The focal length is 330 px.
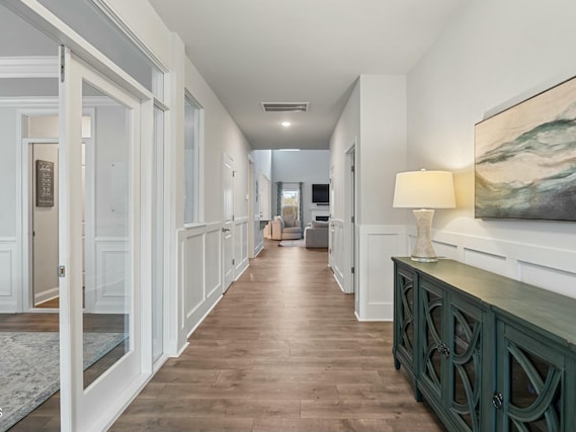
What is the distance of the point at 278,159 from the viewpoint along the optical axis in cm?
1398

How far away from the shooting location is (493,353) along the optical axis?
1.21m

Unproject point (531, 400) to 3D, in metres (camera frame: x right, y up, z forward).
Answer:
(0.77, -0.58, 1.04)

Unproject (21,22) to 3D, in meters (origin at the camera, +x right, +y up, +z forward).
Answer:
(-1.92, 1.39, 2.44)

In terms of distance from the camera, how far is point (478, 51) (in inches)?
82.1

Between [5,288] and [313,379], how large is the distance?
139 inches

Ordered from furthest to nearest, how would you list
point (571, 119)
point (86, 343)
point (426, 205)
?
point (426, 205) → point (86, 343) → point (571, 119)

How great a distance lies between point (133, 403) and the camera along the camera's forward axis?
203 centimetres

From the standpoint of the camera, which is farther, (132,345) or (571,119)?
(132,345)

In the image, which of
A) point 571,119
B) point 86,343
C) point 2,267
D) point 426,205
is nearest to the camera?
point 571,119

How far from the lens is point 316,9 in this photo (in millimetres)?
2341

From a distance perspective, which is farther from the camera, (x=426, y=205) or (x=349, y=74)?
(x=349, y=74)

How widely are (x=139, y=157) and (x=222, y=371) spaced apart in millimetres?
1617

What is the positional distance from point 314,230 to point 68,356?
8.45m

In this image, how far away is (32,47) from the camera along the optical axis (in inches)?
112

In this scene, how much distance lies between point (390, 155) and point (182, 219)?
7.11 ft

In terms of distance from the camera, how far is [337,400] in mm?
2050

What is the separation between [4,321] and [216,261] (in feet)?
7.14

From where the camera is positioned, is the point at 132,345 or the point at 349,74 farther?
the point at 349,74

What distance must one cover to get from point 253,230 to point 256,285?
121 inches

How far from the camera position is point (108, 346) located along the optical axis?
206cm

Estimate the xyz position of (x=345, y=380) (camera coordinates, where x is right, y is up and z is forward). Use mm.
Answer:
(394, -1126, 2273)

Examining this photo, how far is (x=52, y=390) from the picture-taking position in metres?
2.16
